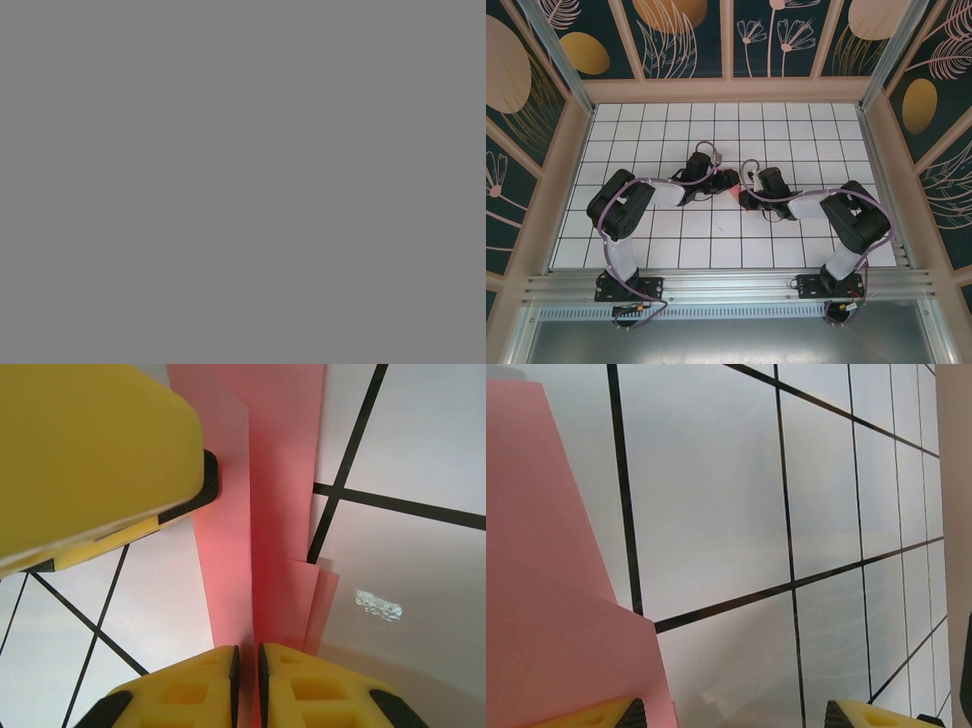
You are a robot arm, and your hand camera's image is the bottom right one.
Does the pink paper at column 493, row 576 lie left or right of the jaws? Left, as far as I can tell.
